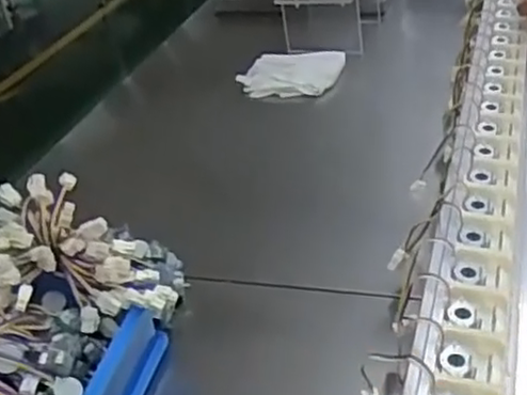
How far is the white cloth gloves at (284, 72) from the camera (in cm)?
132.7
